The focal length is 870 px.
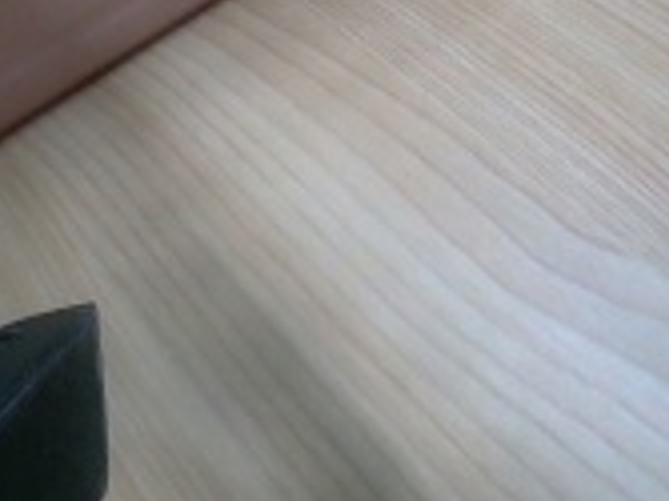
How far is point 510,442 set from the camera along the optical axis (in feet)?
0.493

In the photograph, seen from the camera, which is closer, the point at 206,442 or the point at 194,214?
the point at 206,442

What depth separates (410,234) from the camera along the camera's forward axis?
185 mm

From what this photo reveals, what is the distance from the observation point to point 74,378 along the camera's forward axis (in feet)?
0.266

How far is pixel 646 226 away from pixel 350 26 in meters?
0.102

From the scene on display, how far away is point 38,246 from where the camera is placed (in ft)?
0.698

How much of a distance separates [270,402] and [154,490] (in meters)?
0.027

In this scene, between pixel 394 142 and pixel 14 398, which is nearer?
pixel 14 398

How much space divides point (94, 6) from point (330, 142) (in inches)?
3.01

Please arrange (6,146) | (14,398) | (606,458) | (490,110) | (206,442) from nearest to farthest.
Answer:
(14,398), (606,458), (206,442), (490,110), (6,146)

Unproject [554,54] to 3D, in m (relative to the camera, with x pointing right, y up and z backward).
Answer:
(0.052, 0.046, -0.209)

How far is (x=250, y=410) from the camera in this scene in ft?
0.552

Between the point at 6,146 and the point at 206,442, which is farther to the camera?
the point at 6,146

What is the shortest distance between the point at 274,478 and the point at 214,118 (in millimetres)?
104

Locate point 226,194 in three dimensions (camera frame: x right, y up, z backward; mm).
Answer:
(-25, 13, -208)

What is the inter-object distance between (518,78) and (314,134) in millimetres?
50

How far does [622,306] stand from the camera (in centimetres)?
16.2

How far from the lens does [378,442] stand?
0.157 m

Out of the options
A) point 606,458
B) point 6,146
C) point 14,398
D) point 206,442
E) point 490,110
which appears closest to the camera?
point 14,398

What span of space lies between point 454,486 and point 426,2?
0.136 m

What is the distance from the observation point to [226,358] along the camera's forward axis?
0.583 feet

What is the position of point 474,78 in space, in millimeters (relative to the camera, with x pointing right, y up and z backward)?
(34, 41, -211)

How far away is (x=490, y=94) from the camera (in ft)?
0.675
